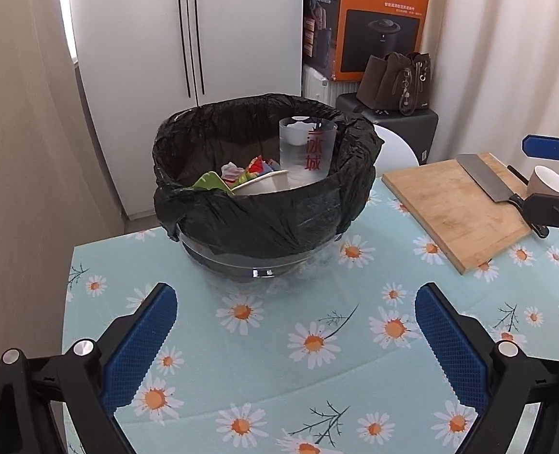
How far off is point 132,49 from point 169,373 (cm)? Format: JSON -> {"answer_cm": 118.0}
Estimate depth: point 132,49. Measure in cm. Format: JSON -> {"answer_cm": 93.9}
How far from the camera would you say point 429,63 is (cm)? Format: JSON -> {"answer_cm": 93.4}
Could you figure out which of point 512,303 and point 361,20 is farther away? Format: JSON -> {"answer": "point 361,20"}
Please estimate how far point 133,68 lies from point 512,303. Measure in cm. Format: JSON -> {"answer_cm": 140.0}
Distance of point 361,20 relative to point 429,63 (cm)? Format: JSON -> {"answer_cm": 31.9}
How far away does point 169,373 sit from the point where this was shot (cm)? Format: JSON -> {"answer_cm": 30.8}
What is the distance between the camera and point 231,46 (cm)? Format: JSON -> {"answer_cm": 108.0}
